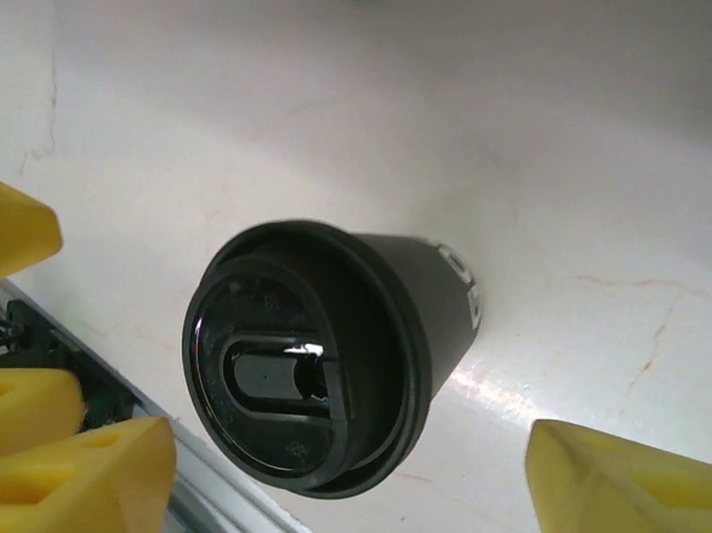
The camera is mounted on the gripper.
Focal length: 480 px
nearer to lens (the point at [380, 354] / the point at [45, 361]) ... point at [380, 354]
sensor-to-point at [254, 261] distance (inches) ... 5.3
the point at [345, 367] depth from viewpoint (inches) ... 4.6
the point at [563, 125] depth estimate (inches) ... 7.8
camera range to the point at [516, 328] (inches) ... 8.6
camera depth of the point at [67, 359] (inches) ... 16.4
